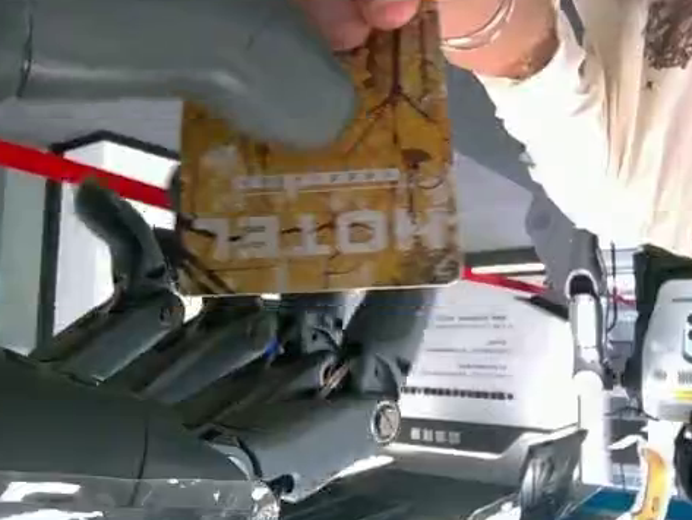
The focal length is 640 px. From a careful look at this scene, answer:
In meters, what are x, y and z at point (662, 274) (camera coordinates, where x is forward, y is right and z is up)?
(1.712, 0.857, -0.040)

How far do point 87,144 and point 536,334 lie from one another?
5.183 metres

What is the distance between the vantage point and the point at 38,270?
3.561m

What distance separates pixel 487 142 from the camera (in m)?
3.645

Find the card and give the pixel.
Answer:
(322, 201)

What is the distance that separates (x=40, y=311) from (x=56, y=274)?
0.226m

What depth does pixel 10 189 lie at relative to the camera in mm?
3756

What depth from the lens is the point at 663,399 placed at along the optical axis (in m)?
1.692

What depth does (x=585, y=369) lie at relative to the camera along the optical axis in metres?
1.859

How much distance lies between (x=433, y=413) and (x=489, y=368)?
2.910ft

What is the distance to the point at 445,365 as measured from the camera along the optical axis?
296.62 inches

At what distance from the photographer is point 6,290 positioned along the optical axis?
3.671m

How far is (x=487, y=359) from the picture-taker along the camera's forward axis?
23.863 ft

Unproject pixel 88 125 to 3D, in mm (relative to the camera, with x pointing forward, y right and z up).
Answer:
(3367, -1376, 718)

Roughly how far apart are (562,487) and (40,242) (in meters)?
4.158
